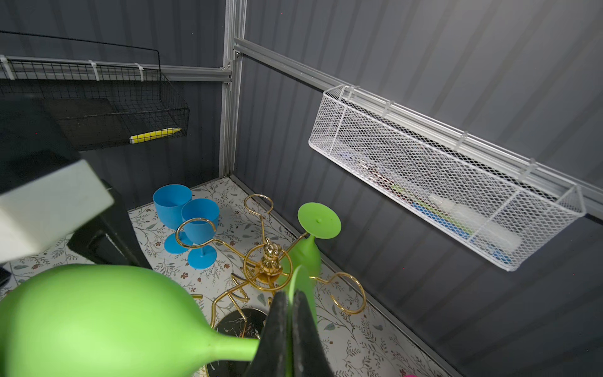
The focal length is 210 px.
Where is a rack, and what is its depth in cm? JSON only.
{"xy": [501, 216], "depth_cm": 28.7}
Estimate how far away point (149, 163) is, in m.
0.689
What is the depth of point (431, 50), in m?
0.381
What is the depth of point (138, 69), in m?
0.524
